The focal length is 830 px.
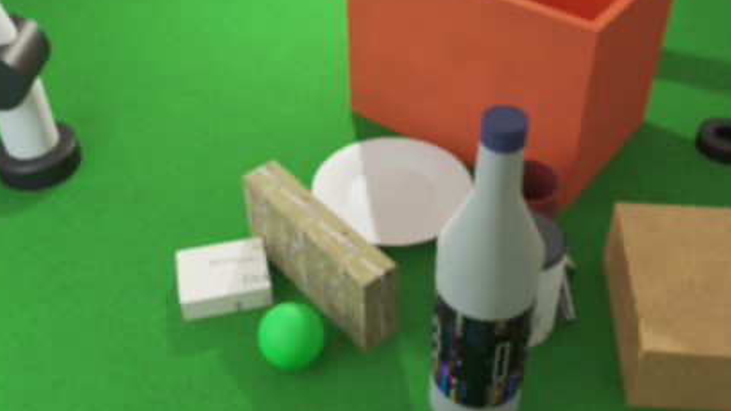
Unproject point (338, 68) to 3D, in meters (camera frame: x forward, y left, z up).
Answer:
(1.103, 0.035, 0.182)

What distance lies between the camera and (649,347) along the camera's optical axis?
66.7 centimetres

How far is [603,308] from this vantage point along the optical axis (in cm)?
79.5

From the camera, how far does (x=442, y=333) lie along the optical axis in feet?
2.087

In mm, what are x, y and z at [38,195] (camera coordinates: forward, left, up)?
(929, 361, 12)

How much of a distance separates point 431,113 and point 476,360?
0.387m

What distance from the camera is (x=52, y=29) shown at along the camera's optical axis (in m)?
1.190

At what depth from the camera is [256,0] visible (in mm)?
1241

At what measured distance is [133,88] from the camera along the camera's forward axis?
3.537ft

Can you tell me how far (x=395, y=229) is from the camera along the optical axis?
86.8 centimetres

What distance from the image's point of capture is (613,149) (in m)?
0.956
